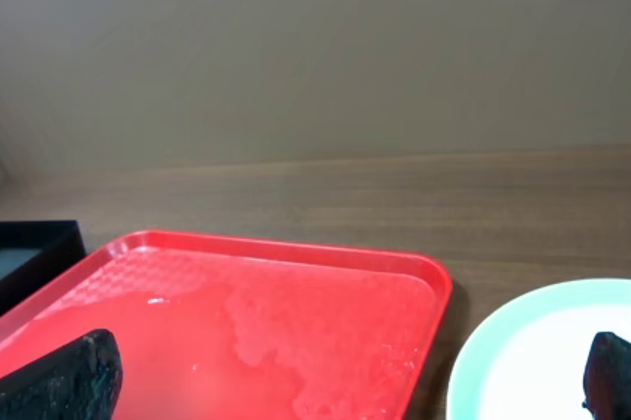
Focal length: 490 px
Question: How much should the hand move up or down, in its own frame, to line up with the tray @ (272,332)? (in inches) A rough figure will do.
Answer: 8 down

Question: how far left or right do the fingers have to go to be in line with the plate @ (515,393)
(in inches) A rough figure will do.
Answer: 4 right

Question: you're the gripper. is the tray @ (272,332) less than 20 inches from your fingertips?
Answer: yes

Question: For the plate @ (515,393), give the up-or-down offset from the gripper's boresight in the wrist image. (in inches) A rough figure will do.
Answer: 7 down

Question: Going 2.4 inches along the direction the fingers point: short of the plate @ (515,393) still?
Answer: yes

